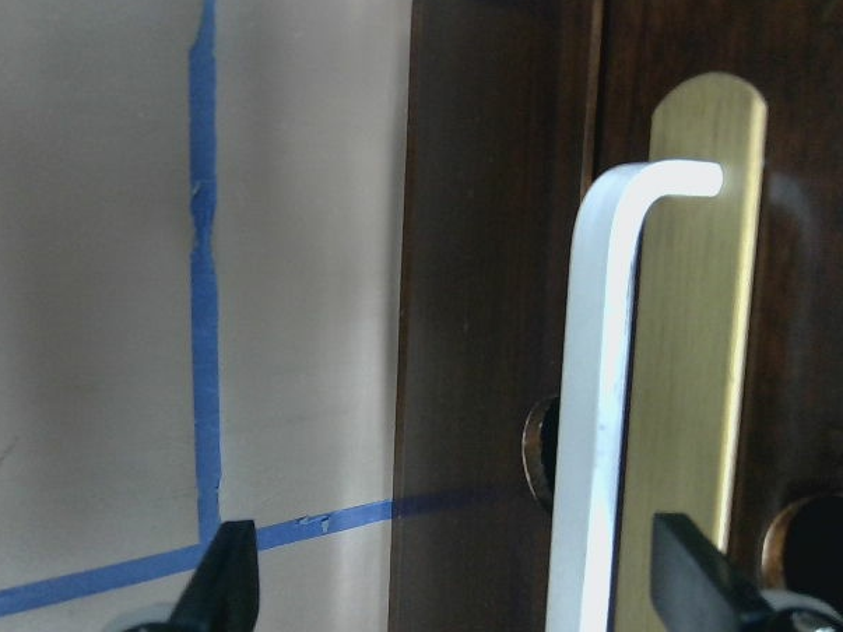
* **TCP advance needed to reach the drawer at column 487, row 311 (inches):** 3
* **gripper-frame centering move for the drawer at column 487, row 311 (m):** right by 0.02, then up by 0.04
